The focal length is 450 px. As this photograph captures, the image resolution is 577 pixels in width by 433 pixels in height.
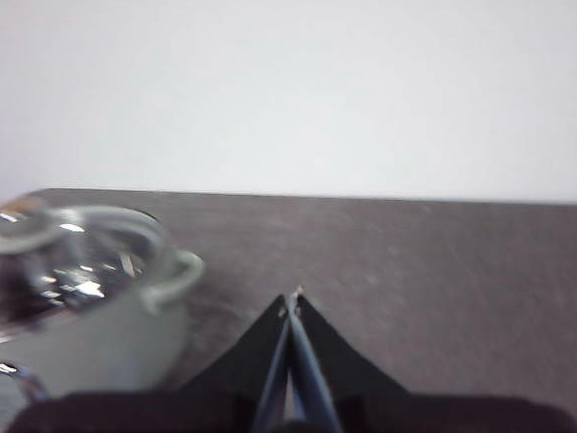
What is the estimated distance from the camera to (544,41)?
62.6 centimetres

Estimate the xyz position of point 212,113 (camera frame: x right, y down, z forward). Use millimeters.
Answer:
(-142, -192, 842)

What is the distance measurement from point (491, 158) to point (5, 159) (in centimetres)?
103.5

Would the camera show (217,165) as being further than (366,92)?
Yes

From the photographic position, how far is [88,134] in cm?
95.4

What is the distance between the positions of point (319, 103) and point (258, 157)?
0.164m

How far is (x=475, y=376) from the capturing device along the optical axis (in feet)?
1.358

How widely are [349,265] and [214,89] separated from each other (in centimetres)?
42.2

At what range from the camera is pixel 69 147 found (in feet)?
3.231

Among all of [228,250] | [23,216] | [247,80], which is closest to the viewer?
[23,216]

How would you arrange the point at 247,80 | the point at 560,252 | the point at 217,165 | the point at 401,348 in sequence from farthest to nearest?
1. the point at 217,165
2. the point at 247,80
3. the point at 560,252
4. the point at 401,348

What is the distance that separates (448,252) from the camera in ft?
2.005

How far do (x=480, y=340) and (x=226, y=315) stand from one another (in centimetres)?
28.1

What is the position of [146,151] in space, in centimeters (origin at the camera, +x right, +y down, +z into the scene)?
(-29.3, -13.4, 93.1)

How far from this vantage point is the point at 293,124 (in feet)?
2.634

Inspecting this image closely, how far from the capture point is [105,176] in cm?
99.7

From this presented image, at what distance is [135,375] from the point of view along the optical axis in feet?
1.262

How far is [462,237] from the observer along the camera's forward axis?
0.643m

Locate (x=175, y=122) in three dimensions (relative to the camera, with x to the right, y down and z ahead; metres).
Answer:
(-0.219, -0.182, 0.875)

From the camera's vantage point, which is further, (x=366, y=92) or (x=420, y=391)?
(x=366, y=92)

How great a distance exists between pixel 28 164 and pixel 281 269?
0.744m

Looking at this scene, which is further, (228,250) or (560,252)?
(228,250)

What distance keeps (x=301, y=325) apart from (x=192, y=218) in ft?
2.367
